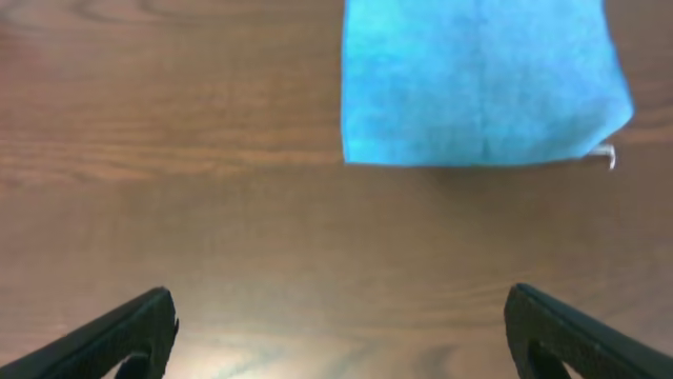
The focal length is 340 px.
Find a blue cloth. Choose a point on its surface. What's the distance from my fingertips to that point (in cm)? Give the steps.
Where the fingertips would meet: pixel (332, 313), depth ≈ 9.5 cm
Blue cloth: pixel (478, 78), depth ≈ 37.2 cm
Forward = object depth − fingertip depth = 37.2 − 9.5 = 27.7 cm
Right of the fingertips ≈ 16.0 cm
Down from the fingertips ≈ -15.5 cm
Distance = √(forward² + right² + down²) = √(27.7² + 16.0² + (-15.5)²) = 35.5 cm
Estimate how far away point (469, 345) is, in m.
0.302
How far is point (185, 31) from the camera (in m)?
0.422
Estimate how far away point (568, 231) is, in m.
0.321
